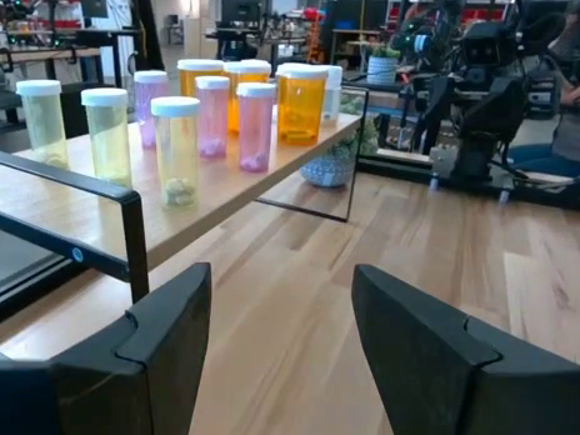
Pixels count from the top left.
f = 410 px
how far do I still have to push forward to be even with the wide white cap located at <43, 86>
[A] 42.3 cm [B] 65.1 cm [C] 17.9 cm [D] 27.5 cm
C
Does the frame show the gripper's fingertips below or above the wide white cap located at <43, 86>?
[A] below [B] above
A
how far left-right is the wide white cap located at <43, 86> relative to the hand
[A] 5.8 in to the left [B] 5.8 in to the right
A
